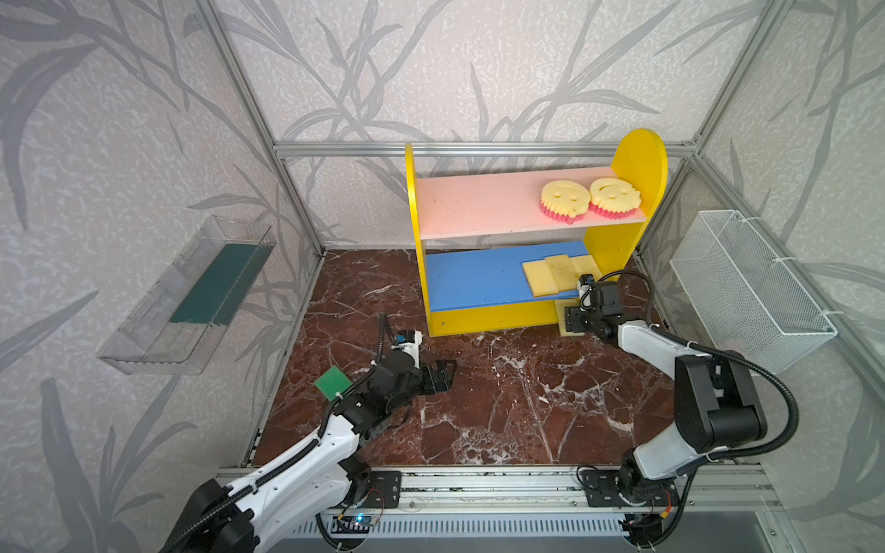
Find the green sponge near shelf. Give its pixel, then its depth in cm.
(558, 304), 103.0 cm
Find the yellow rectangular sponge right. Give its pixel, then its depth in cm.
(586, 265), 97.1 cm
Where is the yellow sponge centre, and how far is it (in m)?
(563, 273), 0.950 m
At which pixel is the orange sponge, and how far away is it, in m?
(539, 274), 0.952 m
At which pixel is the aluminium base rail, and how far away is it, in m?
(640, 494), 0.692 m
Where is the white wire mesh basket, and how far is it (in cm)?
(752, 308), 65.6 cm
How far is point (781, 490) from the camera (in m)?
0.740
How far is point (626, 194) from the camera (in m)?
0.724
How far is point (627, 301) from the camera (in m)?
1.090
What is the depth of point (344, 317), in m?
1.051
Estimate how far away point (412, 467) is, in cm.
79.0
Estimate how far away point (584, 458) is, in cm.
79.9
